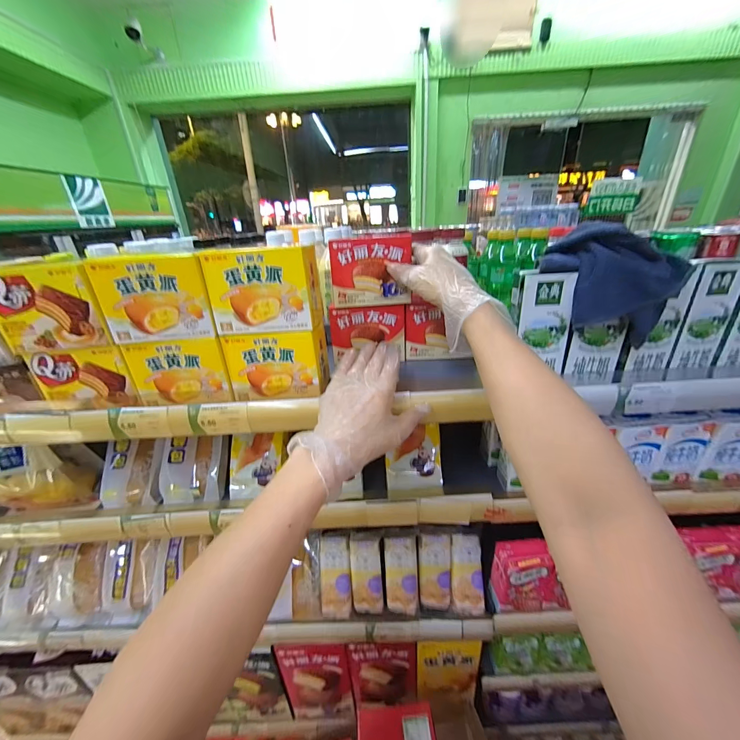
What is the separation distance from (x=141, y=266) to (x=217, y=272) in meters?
0.07

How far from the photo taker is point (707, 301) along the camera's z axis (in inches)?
13.62

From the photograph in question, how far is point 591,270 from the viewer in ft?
1.04

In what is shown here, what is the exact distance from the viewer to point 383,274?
419mm

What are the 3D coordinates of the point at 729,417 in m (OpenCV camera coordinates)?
(0.466, 0.062, 0.415)

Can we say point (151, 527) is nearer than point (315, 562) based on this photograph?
Yes

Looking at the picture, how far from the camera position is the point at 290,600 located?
0.49 metres

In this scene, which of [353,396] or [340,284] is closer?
[353,396]

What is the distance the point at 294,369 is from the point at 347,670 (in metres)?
0.56

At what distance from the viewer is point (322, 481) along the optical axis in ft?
0.90

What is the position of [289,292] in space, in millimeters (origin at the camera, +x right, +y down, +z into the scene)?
(-83, -80, 334)

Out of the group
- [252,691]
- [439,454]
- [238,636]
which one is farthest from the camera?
[252,691]

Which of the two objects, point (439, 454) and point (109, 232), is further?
point (109, 232)

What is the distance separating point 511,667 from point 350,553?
34.7cm

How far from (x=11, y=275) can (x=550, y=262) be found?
0.54 metres

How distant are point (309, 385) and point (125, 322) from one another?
204mm

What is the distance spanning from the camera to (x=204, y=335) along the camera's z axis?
35.1 centimetres

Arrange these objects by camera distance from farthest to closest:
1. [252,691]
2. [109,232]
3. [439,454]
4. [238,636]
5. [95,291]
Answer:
[109,232], [252,691], [439,454], [95,291], [238,636]

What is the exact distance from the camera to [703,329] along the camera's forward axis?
35.7 centimetres

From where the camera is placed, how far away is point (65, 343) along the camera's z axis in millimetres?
346

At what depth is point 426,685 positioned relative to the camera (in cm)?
56.5

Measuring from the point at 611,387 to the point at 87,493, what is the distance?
742 mm

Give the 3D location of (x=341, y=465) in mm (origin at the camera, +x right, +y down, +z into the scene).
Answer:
(-25, 85, 286)
